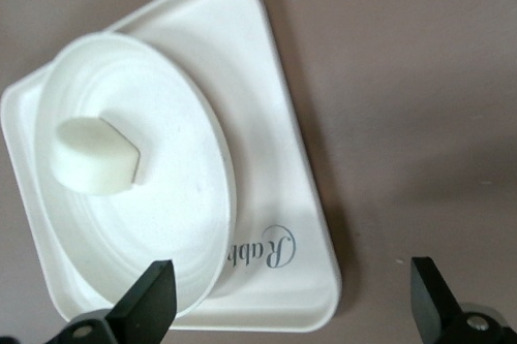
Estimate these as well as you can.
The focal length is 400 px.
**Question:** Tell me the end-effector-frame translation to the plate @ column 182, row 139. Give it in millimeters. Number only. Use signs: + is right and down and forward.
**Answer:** [-82, -34, +114]

